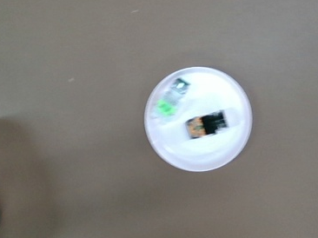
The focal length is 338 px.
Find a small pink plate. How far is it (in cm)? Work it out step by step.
Location: (181, 159)
Edges: (144, 119), (252, 119)
Span in the image = 252 - 144 = 108 px
True span ≈ 19.1 cm
Distance from the camera = focal length * true span / span in the image = 338 * 19.1 / 108 = 59.8 cm
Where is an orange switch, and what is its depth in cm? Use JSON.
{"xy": [206, 123], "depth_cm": 60.3}
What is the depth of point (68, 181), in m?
0.64
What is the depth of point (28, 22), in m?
0.59
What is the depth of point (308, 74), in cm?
59.0
